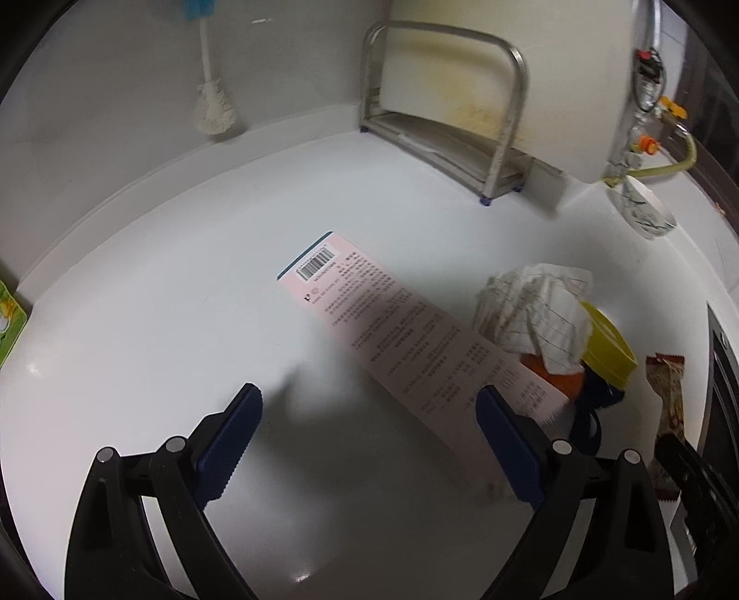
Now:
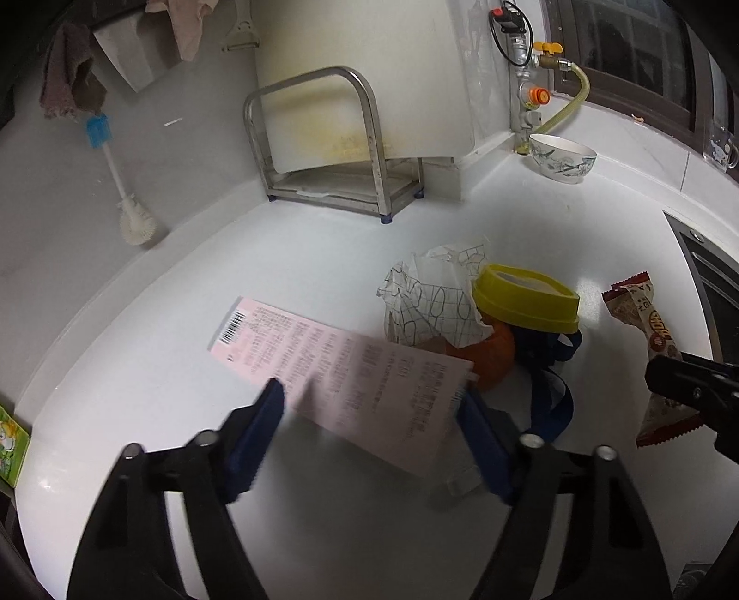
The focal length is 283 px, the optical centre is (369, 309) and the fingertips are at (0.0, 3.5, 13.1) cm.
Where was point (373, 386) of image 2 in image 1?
[471, 385]
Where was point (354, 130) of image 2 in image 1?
[490, 105]
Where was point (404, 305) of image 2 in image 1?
[521, 316]
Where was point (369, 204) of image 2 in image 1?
[475, 180]
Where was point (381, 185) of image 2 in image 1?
[497, 169]
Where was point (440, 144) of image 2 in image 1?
[575, 160]
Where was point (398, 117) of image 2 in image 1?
[542, 115]
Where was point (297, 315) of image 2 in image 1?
[396, 277]
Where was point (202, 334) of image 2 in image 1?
[274, 257]
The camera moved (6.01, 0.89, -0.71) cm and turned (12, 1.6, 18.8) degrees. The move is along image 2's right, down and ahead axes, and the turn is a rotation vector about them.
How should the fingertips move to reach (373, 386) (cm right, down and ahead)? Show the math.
Same point in image 1: (471, 385)
Lens distortion: small
Without the rotation = (471, 385) rotated by (-12, -1.6, -18.8) degrees = (499, 412)
Disparity in x = 499 - 373 = 126 px
Pixels from centre = 499 - 369 = 130 px
Depth = (focal length * move right - pixels from centre * move ahead) / disparity = (283 * 6.01 - 130 * (-0.71)) / 126 = (1700.83 - (-92.3)) / 126 = 1793.13 / 126 = 14.2 cm
Right of the camera = (x - centre x) * depth / focal length = (373 - 369) * 14.2 / 283 = 0.2 cm
Down from the camera = (y - centre y) * depth / focal length = (386 - 309) * 14.2 / 283 = 3.9 cm
Offset = (right, down, depth) - fingertips = (0.2, 3.9, 14.2) - (0.0, 3.5, 13.1) = (0.2, 0.4, 1.1) cm
Would closing now pinch that exact spot? maybe
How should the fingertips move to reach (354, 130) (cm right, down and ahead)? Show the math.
Same point in image 1: (490, 105)
Lens distortion: too large to triangulate
Estimated depth ≈ 23.2 cm
Right of the camera ≈ -1.5 cm
Down from the camera ≈ -17.2 cm
Offset = (right, down, depth) - fingertips = (-1.5, -17.2, 23.2) - (0.0, 3.5, 13.1) = (-1.5, -20.7, 10.1) cm
Would closing now pinch that exact spot? no
